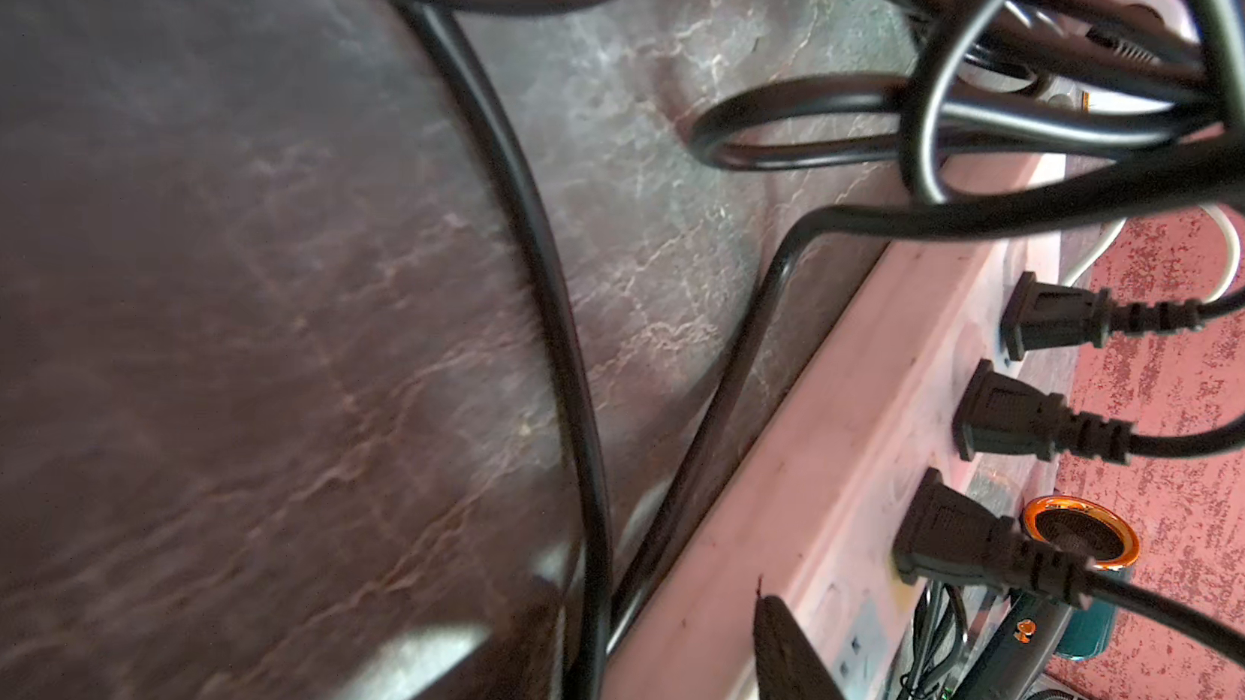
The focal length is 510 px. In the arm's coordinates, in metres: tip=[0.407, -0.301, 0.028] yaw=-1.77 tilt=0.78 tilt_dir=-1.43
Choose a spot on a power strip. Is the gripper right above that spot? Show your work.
Power strip: at (797, 532)
Where the gripper would land: (620, 592)
Gap right in the picture ≈ 0.031 m
Gap up in the picture ≈ 0.009 m
Picture right, in the arm's axes = (cos(yaw), sin(yaw)) = (cos(-1.77), sin(-1.77)) = (-0.198, -0.980)
Picture up, in the arm's axes = (-sin(yaw), cos(yaw)) = (0.980, -0.198)
Move = gap right × picture right + gap up × picture up = 0.031 × (-0.198, -0.980) + 0.009 × (0.980, -0.198) = (0.003, -0.032) m
Target = tip + move = (0.407, -0.301) + (0.003, -0.032) = (0.410, -0.333) m
Length of the move = √(0.003² + (-0.032)²) = 0.032 m
Lined up (within 0.02 m)? 0.032 ≥ 0.02, so no
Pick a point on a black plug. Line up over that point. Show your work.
Black plug: at (1012, 419)
Where the gripper would land: (620, 592)
Gap right in the picture ≈ 0.111 m
Gap up in the picture ≈ 0.016 m
Picture right, in the arm's axes = (cos(yaw), sin(yaw)) = (cos(-1.77), sin(-1.77)) = (-0.198, -0.980)
Picture up, in the arm's axes = (-sin(yaw), cos(yaw)) = (0.980, -0.198)
Move = gap right × picture right + gap up × picture up = 0.111 × (-0.198, -0.980) + 0.016 × (0.980, -0.198) = (-0.006, -0.112) m
Target = tip + move = (0.407, -0.301) + (-0.006, -0.112) = (0.401, -0.413) m
Length of the move = √((-0.006)² + (-0.112)²) = 0.112 m
Lined up before moving (within 0.02 m)? 0.112 ≥ 0.02, so no
